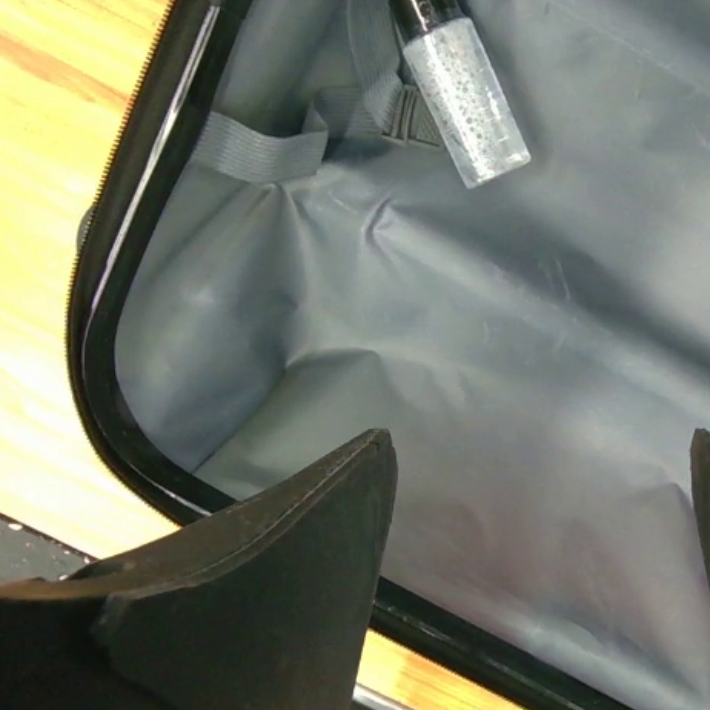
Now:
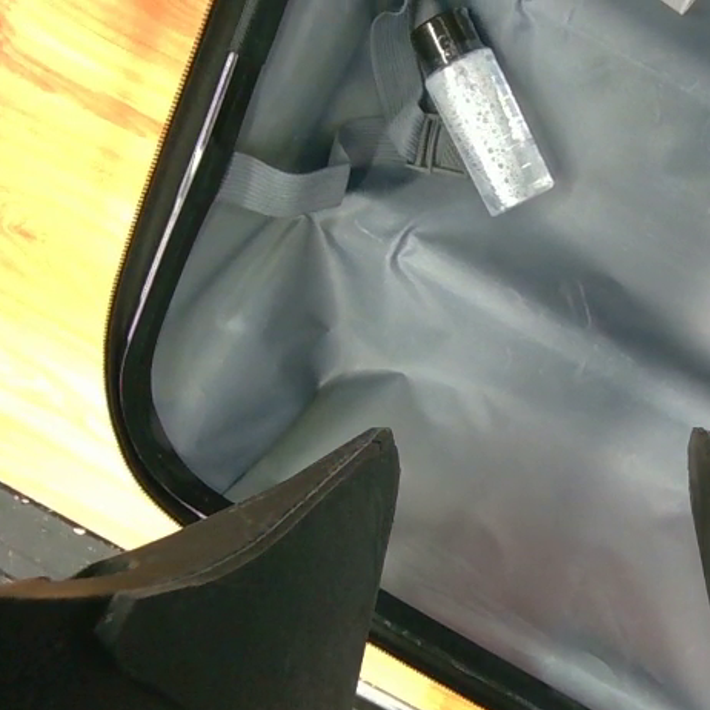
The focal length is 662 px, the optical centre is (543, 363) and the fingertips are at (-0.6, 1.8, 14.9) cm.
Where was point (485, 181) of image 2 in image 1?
[462, 152]
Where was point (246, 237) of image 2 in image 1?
[217, 204]
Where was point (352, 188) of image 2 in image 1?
[327, 157]
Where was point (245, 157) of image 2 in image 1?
[221, 117]
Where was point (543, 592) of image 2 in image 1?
[524, 566]
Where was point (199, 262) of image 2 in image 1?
[167, 228]
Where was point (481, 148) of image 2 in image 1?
[460, 118]
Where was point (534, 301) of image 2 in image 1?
[513, 276]
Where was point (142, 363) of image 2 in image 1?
[105, 335]
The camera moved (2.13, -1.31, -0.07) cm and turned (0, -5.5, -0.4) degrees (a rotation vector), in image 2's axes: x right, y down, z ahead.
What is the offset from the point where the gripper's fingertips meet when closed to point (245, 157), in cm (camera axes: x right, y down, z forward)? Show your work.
Match in image 1: (221, 117)
Lens distortion: small
Corrected for the turn = (221, 117) rotated by (0, 5.5, 0.4) degrees = (298, 125)
Disparity in x = 298 − 245 = 53 px
Pixels from centre = 298 − 543 = -245 px
Depth = (focal length × move right − pixels from centre × move ahead) ÷ disparity = (662 × 2.13 − (-245) × (-0.07)) ÷ 53 = (1410.06 − 17.15) ÷ 53 = 1392.91 ÷ 53 = 26.3 cm
Right of the camera = (x − centre x) × depth ÷ focal length = (245 − 543) × 26.3 ÷ 662 = -11.8 cm
Down from the camera = (y − centre y) × depth ÷ focal length = (157 − 363) × 26.3 ÷ 662 = -8.2 cm
Offset = (right, down, depth) − fingertips = (-11.8, -8.2, 26.3) − (-0.6, 1.8, 14.9) = (-11.2, -10.0, 11.4) cm
Between the fingers? no
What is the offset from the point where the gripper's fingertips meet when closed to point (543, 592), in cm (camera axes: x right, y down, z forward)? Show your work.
Match in image 1: (524, 566)
Lens distortion: small
Corrected for the turn = (524, 566) rotated by (0, 5.5, 0.4) degrees = (586, 566)
Disparity in x = 586 − 543 = 43 px
Pixels from centre = 586 − 543 = 43 px
Depth = (focal length × move right − pixels from centre × move ahead) ÷ disparity = (662 × 2.13 − 43 × (-0.07)) ÷ 43 = (1410.06 − (-3.01)) ÷ 43 = 1413.07 ÷ 43 = 32.9 cm
Right of the camera = (x − centre x) × depth ÷ focal length = (543 − 543) × 32.9 ÷ 662 = 0.0 cm
Down from the camera = (y − centre y) × depth ÷ focal length = (592 − 363) × 32.9 ÷ 662 = 11.4 cm
Offset = (right, down, depth) − fingertips = (0.0, 11.4, 32.9) − (-0.6, 1.8, 14.9) = (0.6, 9.6, 18.0) cm
Between the fingers? no
